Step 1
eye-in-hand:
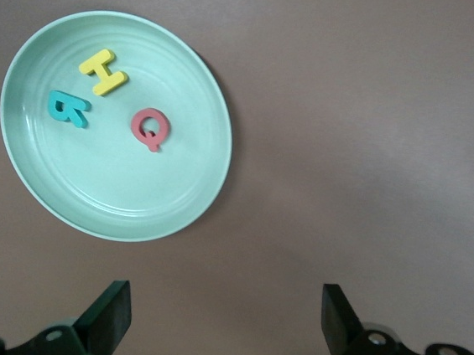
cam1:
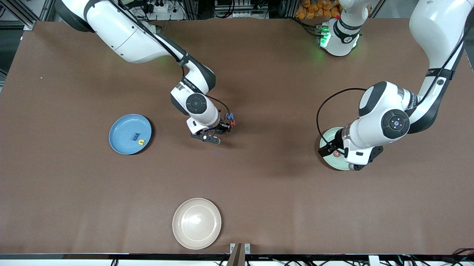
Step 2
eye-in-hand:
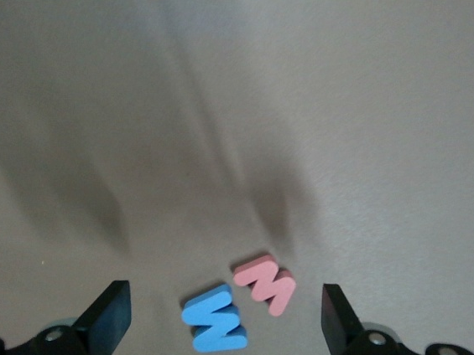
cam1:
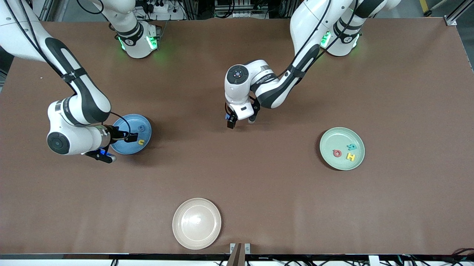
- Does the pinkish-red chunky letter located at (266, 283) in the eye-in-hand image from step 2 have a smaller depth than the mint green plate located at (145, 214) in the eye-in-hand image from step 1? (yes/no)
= Yes
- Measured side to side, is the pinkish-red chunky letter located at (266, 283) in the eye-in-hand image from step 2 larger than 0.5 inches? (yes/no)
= Yes
